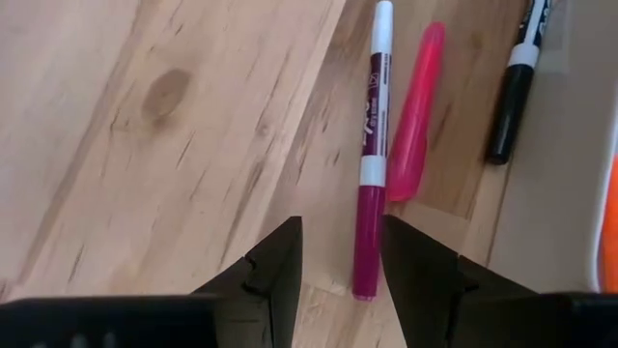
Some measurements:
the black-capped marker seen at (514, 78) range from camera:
14.2 centimeters
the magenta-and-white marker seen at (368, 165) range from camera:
13.3 centimeters
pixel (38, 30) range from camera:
15.5 centimeters
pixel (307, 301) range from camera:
13.3 centimeters
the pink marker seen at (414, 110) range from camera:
13.8 centimeters
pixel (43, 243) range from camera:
13.7 centimeters
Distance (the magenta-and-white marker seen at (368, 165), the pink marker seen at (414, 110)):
3.3 centimeters
